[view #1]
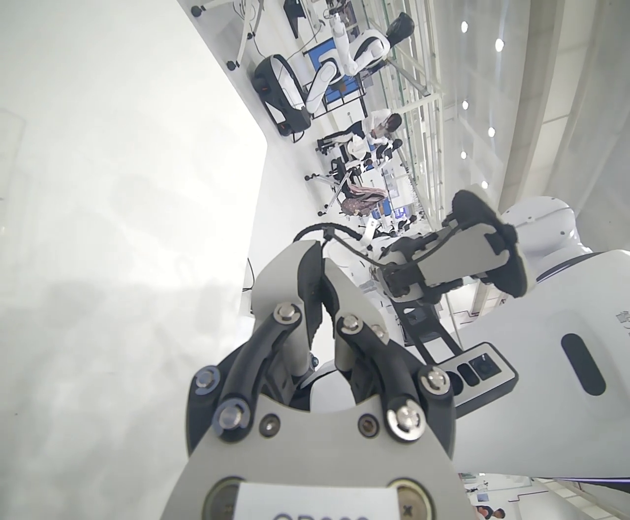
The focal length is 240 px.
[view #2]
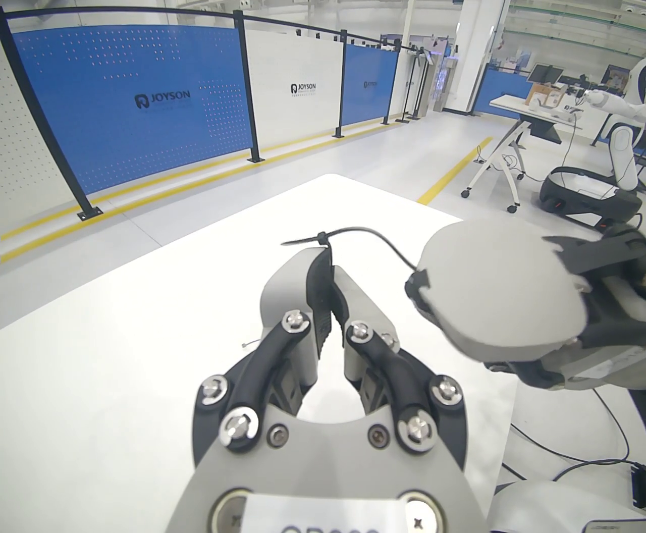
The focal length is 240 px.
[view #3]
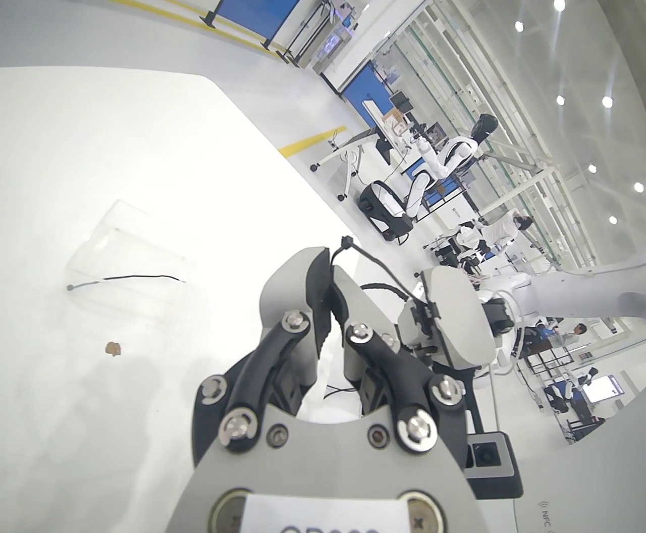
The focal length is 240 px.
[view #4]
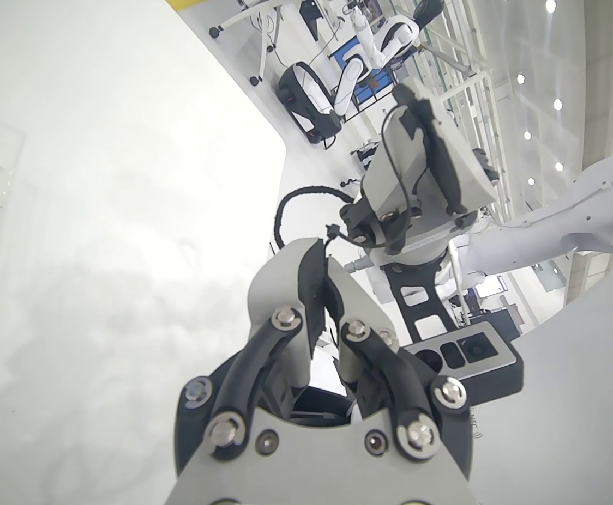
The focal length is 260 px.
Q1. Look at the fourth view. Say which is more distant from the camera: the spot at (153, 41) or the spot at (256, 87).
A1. spot at (256, 87)

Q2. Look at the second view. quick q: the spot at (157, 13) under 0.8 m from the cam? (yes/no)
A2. No.

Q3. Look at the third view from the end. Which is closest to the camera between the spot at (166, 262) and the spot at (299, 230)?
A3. spot at (166, 262)

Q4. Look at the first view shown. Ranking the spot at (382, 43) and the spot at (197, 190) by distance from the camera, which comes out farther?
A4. spot at (382, 43)

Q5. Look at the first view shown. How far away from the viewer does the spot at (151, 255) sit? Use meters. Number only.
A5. 0.23

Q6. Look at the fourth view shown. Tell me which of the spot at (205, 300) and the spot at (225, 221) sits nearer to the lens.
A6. spot at (205, 300)

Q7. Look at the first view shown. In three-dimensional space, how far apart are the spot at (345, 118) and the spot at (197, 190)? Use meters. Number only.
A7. 5.45

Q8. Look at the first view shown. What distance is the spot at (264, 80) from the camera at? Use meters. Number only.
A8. 2.11

